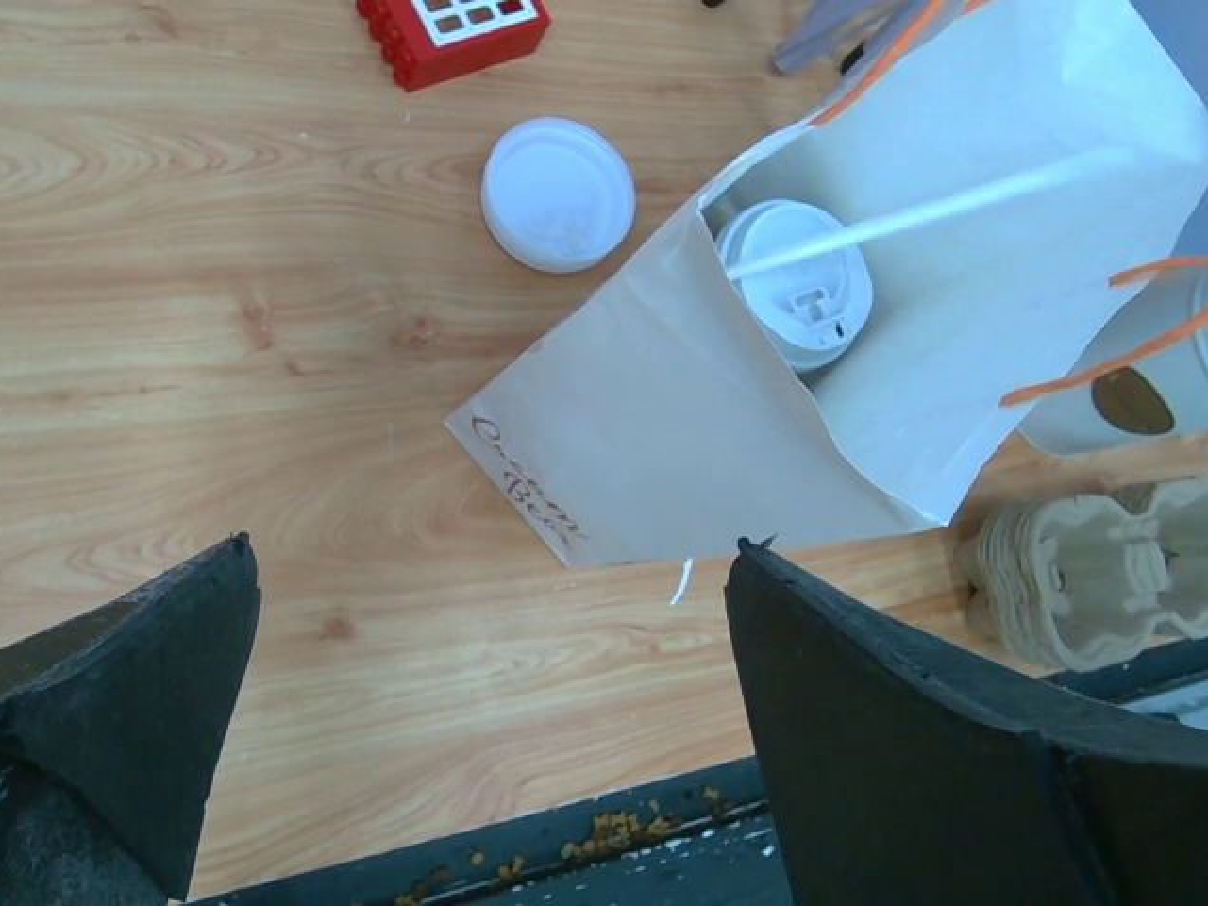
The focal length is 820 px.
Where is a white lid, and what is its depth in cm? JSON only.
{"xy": [559, 187], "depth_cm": 48.8}
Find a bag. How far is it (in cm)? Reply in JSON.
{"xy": [648, 433], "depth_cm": 30.1}
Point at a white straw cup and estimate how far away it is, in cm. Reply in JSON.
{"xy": [1205, 385], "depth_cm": 49.7}
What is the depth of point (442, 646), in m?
0.444
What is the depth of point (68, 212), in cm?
42.0
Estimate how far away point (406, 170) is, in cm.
48.6
